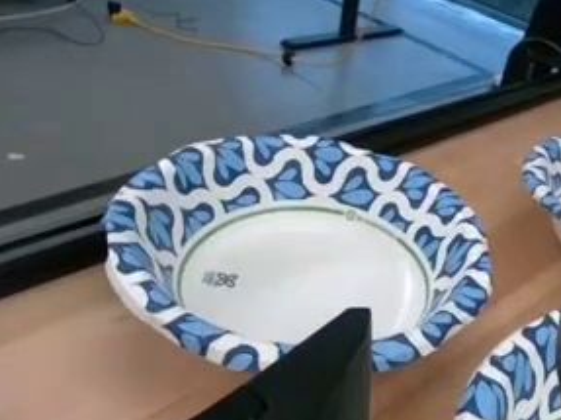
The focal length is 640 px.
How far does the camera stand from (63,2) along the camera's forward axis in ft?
9.996

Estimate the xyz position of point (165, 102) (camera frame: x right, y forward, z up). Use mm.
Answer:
(-381, 2325, 370)

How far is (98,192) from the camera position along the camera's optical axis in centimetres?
183.0

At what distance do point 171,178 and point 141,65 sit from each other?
2331 millimetres

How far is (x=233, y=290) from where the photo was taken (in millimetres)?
326

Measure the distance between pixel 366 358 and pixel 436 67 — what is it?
295.9 cm

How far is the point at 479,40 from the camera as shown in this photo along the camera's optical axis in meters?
3.184

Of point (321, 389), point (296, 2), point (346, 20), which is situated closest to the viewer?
point (321, 389)

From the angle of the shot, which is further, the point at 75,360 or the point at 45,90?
the point at 45,90

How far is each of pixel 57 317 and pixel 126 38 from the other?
103.54 inches

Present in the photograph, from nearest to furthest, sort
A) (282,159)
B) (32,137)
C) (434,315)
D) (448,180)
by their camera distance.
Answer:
(434,315)
(282,159)
(448,180)
(32,137)

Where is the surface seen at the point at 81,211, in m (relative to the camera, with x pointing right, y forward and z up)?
(-0.100, 0.354, -0.001)

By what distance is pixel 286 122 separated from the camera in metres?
2.284

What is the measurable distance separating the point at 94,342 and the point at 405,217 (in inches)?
6.64

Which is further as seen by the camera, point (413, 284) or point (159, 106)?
point (159, 106)

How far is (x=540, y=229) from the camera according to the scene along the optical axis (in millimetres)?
393

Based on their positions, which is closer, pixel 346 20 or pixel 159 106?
pixel 159 106

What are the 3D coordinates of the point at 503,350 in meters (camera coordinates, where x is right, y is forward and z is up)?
(0.089, 0.241, -0.057)

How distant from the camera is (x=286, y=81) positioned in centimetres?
257.7

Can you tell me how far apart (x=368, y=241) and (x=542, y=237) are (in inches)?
4.74

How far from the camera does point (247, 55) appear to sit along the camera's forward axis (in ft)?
9.020

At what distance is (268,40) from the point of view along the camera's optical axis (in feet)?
9.558

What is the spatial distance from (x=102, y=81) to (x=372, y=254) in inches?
87.27
